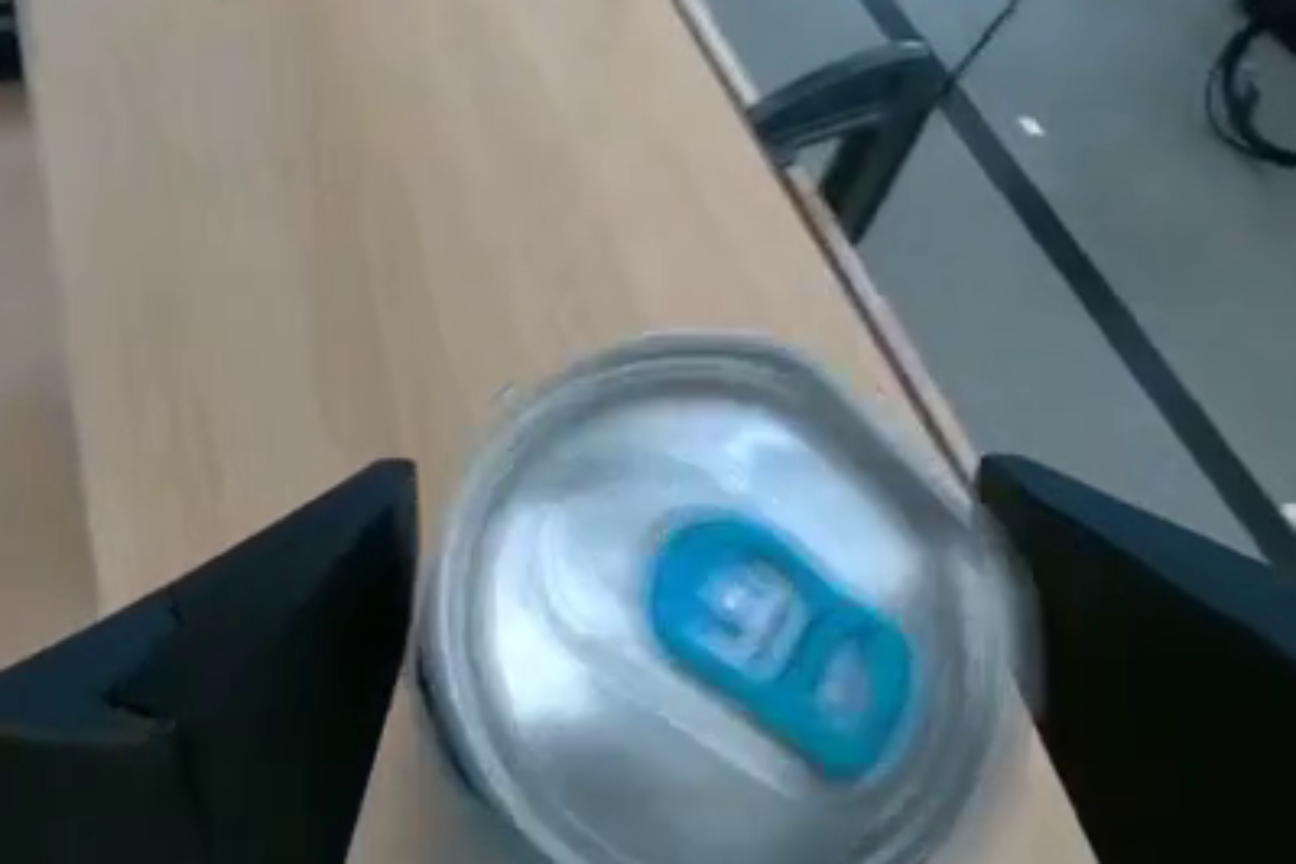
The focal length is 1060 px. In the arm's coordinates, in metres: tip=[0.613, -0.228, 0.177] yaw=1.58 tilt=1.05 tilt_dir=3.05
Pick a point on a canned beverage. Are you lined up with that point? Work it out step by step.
Canned beverage: pixel (722, 651)
Going straight down, the gripper lands at: (711, 492)
Error right in the image ≈ -0.001 m
Error up in the image ≈ -0.020 m
Image right, in the arm's axes = (cos(yaw), sin(yaw)) = (cos(1.58), sin(1.58)) = (-0.009, 1.000)
Image up, in the arm's axes = (-sin(yaw), cos(yaw)) = (-1.000, -0.009)
Move = error right * image right + error up * image up = -0.001 * (-0.009, 1.000) + (-0.020) * (-1.000, -0.009) = (0.020, -0.001) m
Goal = tip + move = (0.613, -0.228) + (0.020, -0.001) = (0.633, -0.229) m
Length of the move = sqrt(0.020^2 + (-0.001)^2) = 0.02002 m
Lined up (within 0.02 m)? 0.02002 >= 0.02, so no
